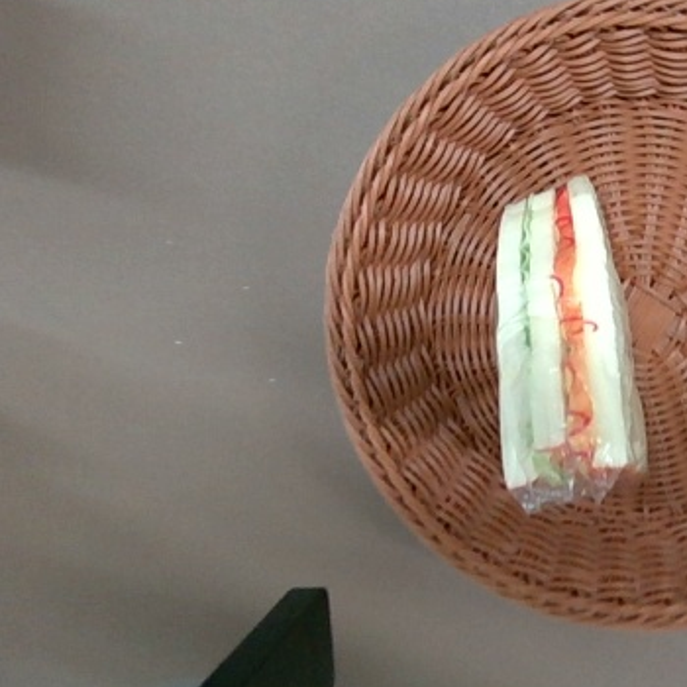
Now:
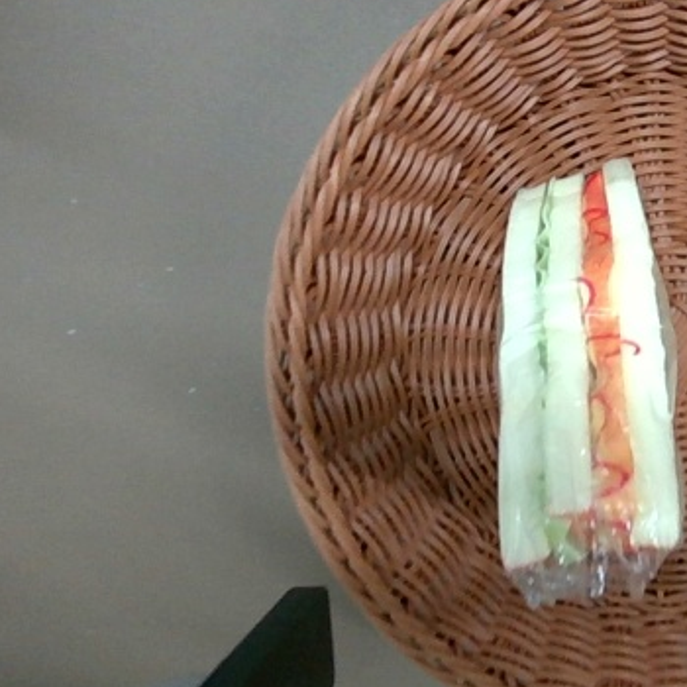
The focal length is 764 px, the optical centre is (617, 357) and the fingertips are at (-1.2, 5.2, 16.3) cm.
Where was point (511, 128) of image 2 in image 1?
[496, 155]
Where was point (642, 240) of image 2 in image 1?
[599, 241]
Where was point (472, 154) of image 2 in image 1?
[468, 178]
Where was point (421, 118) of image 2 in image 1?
[425, 159]
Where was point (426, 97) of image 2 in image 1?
[427, 143]
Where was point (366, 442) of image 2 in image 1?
[407, 409]
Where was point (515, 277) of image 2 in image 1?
[505, 278]
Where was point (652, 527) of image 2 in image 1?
[607, 453]
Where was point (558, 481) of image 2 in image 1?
[538, 427]
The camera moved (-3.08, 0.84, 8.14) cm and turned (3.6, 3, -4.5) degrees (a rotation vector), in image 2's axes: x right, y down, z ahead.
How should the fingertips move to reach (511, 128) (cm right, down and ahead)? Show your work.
In image 1: (496, 155)
Lens distortion: small
Corrected for the turn = (496, 155) rotated by (-3.6, -3, 4.5) degrees = (471, 194)
Disparity in y = 194 − 128 = 66 px
Pixels from centre = 194 − 357 = -163 px
Depth = (focal length × move down − pixels from centre × move ahead) ÷ disparity = (764 × 0.84 − (-163) × 8.14) ÷ 66 = (641.76 − (-1326.82)) ÷ 66 = 1968.58 ÷ 66 = 29.8 cm
Right of the camera = (x − centre x) × depth ÷ focal length = (511 − 617) × 29.8 ÷ 764 = -4.1 cm
Down from the camera = (y − centre y) × depth ÷ focal length = (128 − 357) × 29.8 ÷ 764 = -8.9 cm
From the fingertips = (right, down, depth) − fingertips = (-4.1, -8.9, 29.8) − (-1.2, 5.2, 16.3) = (-2.9, -14.1, 13.5) cm
Between the fingers? no
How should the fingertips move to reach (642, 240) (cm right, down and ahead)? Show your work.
In image 1: (599, 241)
Lens distortion: small
Corrected for the turn = (599, 241) rotated by (-3.6, -3, 4.5) degrees = (566, 287)
Disparity in x = 566 − 642 = -76 px
Pixels from centre = 566 − 617 = -51 px
Depth = (focal length × move right − pixels from centre × move ahead) ÷ disparity = (764 × (-3.08) − (-51) × 8.14) ÷ (-76) = (-2353.12 − (-415.14)) ÷ (-76) = -1937.98 ÷ (-76) = 25.5 cm
Right of the camera = (x − centre x) × depth ÷ focal length = (642 − 617) × 25.5 ÷ 764 = 0.8 cm
Down from the camera = (y − centre y) × depth ÷ focal length = (240 − 357) × 25.5 ÷ 764 = -3.9 cm
From the fingertips = (right, down, depth) − fingertips = (0.8, -3.9, 25.5) − (-1.2, 5.2, 16.3) = (2.0, -9.1, 9.2) cm
Between the fingers? no
